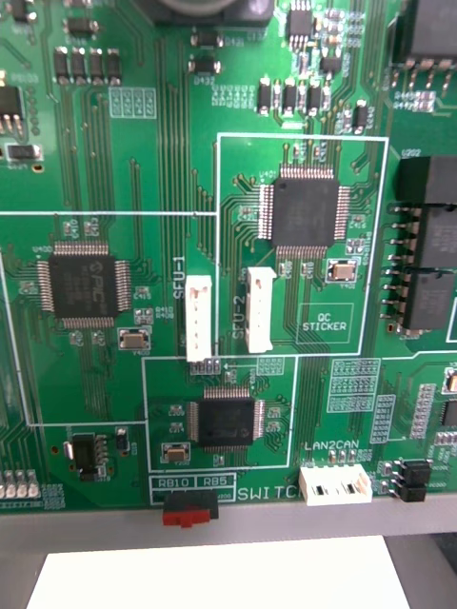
The spot at pixel [68, 416] has a depth from the camera of 6.5 centimetres.
The distance between the lens and the spot at pixel [287, 554] is 23.3 centimetres.
The camera sees the spot at pixel [43, 393] at a depth of 6.4 centimetres.
Judging by eye, the spot at pixel [395, 265] is 6.1 centimetres from the camera.
The spot at pixel [296, 405] has a depth from the camera of 6.8 centimetres.
Of the spot at pixel [387, 569] and the spot at pixel [339, 459], the one farther from the camera is the spot at pixel [387, 569].
Measured point to point, the spot at pixel [287, 554] and the spot at pixel [339, 459] are 20.5 centimetres apart.
